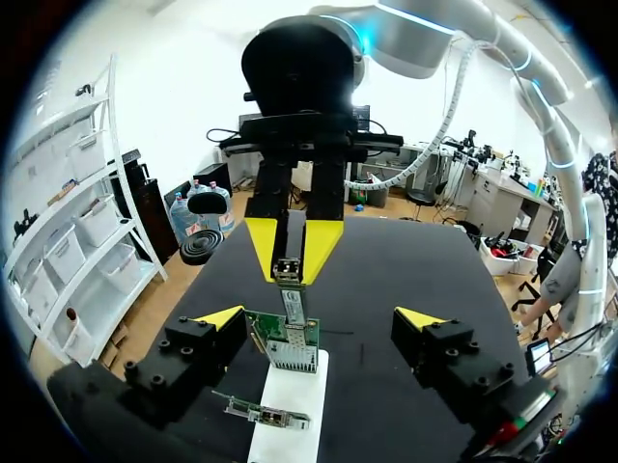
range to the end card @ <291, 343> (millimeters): 175
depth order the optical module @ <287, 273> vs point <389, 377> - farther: point <389, 377>
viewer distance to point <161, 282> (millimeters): 1286
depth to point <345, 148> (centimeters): 13.4
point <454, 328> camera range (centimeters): 6.7
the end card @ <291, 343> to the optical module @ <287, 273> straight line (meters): 0.097
